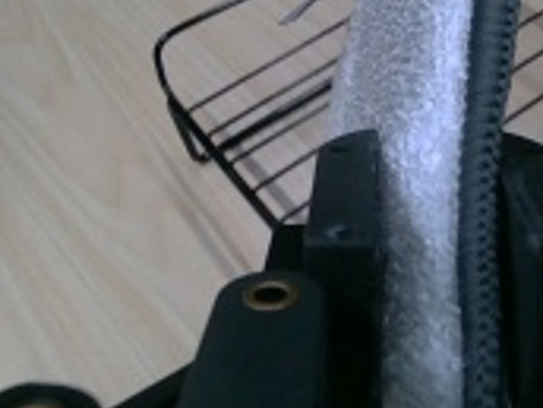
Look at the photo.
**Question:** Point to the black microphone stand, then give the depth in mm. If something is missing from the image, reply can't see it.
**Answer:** can't see it

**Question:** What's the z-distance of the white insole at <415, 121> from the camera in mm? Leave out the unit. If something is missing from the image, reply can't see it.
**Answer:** 93

